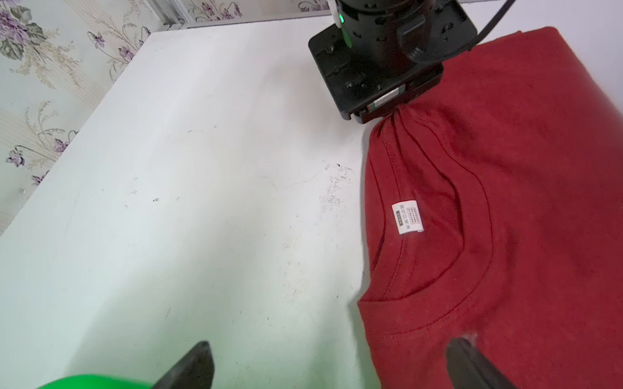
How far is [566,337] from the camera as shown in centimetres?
15.1

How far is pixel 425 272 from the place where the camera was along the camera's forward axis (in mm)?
192

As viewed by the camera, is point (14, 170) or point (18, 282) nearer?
point (18, 282)

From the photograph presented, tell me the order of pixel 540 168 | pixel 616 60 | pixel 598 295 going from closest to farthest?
pixel 598 295 → pixel 540 168 → pixel 616 60

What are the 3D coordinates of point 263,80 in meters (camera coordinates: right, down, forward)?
(-0.061, -0.141, 0.373)

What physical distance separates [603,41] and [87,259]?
1.844 feet

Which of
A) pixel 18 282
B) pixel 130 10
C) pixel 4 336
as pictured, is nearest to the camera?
pixel 4 336

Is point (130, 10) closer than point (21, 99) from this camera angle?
No

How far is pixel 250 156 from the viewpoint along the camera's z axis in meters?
0.316

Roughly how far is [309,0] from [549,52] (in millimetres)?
382

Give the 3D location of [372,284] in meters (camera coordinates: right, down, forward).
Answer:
(0.046, 0.062, 0.203)

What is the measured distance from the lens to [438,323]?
175 mm

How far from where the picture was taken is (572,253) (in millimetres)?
168

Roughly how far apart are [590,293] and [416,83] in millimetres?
160

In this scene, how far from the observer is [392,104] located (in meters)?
0.191

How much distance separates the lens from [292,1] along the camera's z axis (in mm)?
499

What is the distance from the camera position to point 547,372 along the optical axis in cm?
14.9

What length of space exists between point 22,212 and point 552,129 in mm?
600

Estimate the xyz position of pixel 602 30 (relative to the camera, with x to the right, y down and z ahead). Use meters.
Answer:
(0.288, -0.152, 0.253)

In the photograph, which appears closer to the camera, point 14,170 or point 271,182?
point 271,182

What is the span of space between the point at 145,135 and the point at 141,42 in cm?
26.8

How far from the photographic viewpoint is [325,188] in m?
0.268

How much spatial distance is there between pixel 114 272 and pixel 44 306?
80 millimetres
